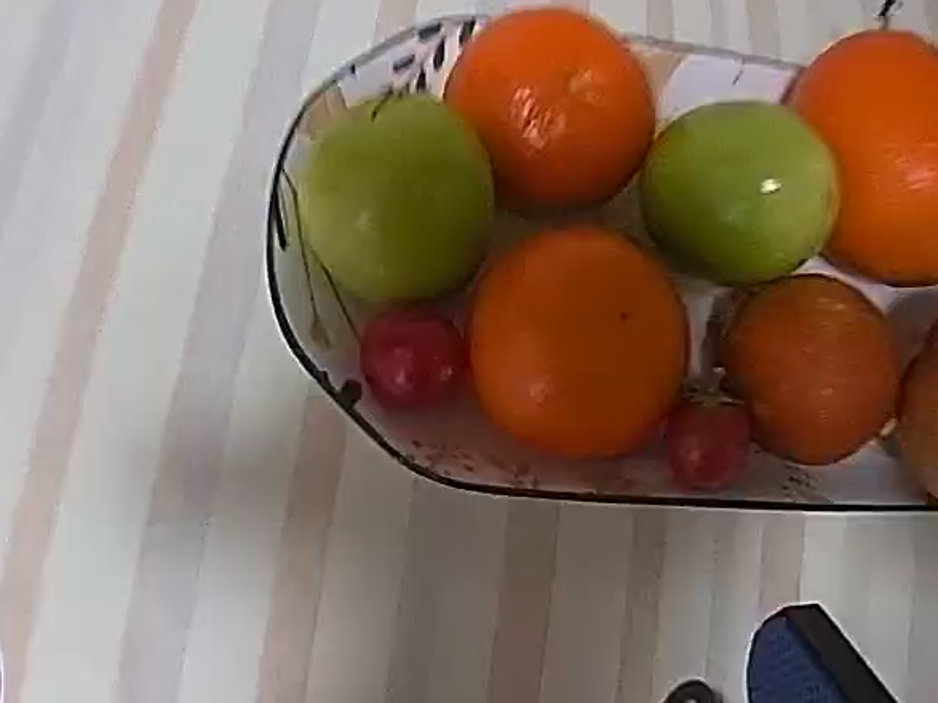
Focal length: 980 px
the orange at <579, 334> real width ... 6cm
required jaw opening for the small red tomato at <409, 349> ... 3cm
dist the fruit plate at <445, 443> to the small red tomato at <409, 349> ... 3cm
